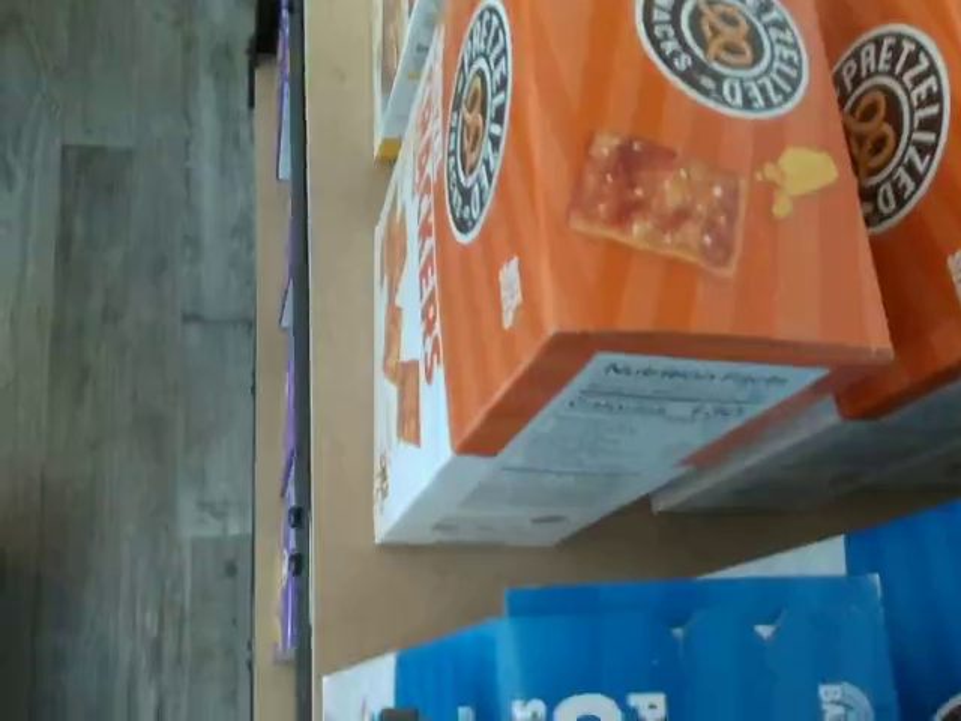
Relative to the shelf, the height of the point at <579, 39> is 21.2 cm.
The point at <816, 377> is 19.9 cm above the shelf.
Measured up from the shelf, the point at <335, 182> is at 0.0 cm.
